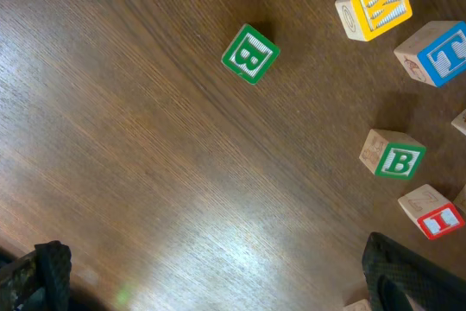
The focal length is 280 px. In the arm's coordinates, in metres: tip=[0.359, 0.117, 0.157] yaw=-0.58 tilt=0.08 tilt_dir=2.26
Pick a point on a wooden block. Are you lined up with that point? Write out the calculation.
Wooden block: at (441, 51)
Where the gripper would land: (222, 116)
Error right in the picture ~ 0.142 m
Error up in the picture ~ 0.059 m
Picture right, in the arm's axes = (cos(yaw), sin(yaw)) = (cos(-0.58), sin(-0.58)) = (0.836, -0.548)
Picture up, in the arm's axes = (-sin(yaw), cos(yaw)) = (0.548, 0.836)
Move = error right * picture right + error up * picture up = 0.142 * (0.836, -0.548) + 0.059 * (0.548, 0.836) = (0.151, -0.028) m
Goal = tip + move = (0.359, 0.117) + (0.151, -0.028) = (0.510, 0.089) m
Length of the move = sqrt(0.151**2 + (-0.028)**2) = 0.154 m
Lined up (within 0.02 m)? 0.154 >= 0.02, so no
